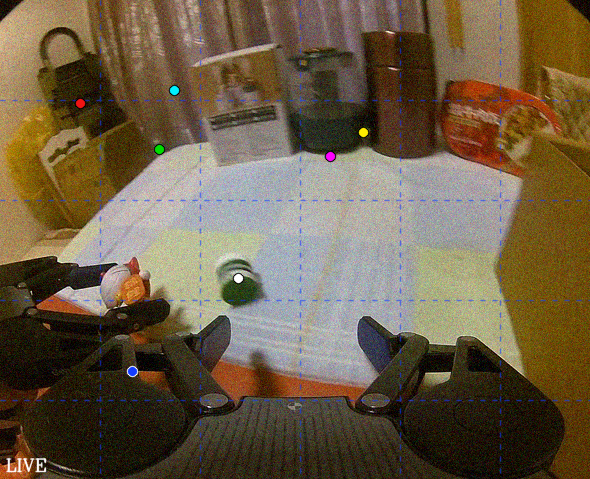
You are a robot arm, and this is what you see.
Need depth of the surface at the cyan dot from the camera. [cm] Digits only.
122.6
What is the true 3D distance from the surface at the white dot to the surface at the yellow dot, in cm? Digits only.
32.9
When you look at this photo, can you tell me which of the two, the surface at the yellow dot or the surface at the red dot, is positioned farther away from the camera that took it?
surface at the red dot
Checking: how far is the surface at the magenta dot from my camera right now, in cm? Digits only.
40.1
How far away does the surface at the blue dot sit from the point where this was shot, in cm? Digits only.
6.2
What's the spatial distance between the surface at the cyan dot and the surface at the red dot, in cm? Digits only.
65.1
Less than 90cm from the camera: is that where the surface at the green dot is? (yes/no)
No
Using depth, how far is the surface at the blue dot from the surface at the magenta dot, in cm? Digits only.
39.8
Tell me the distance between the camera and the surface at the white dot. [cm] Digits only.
20.6
